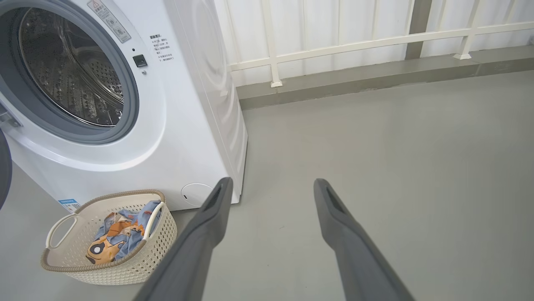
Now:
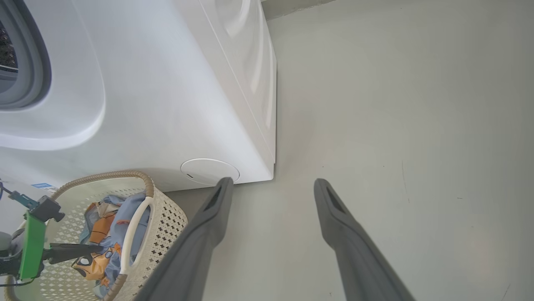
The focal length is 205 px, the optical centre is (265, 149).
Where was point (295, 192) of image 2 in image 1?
[251, 211]
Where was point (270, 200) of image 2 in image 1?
[235, 216]
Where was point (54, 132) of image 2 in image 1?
[111, 160]
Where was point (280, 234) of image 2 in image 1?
[239, 234]
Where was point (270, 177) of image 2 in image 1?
[237, 201]
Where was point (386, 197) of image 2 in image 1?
[302, 211]
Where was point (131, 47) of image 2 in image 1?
[184, 123]
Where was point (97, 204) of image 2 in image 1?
[115, 213]
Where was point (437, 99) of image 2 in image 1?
[336, 161]
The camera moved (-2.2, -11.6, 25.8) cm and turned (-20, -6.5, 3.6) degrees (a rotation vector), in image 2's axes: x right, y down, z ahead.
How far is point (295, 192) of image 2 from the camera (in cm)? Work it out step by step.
Match in image 1: (251, 211)
Lens distortion: small
Corrected for the turn = (251, 211) rotated by (20, 6.5, -3.6) degrees = (276, 138)
Disparity in y = 138 - 192 = -54 px
Pixels from centre = 138 - 149 = -11 px
Depth = (focal length * move down - pixels from centre * move ahead) / disparity = (205 * (-11.6) - (-11) * 25.8) / (-54) = (-2378 - (-283.8)) / (-54) = -2094.2 / (-54) = 38.8 cm
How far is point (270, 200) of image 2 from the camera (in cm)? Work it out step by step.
Match in image 1: (235, 216)
Lens distortion: small
Corrected for the turn = (235, 216) rotated by (20, 6.5, -3.6) degrees = (261, 143)
Disparity in y = 143 - 200 = -57 px
Pixels from centre = 143 - 149 = -6 px
Depth = (focal length * move down - pixels from centre * move ahead) / disparity = (205 * (-11.6) - (-6) * 25.8) / (-57) = (-2378 - (-154.8)) / (-57) = -2223.2 / (-57) = 39.0 cm
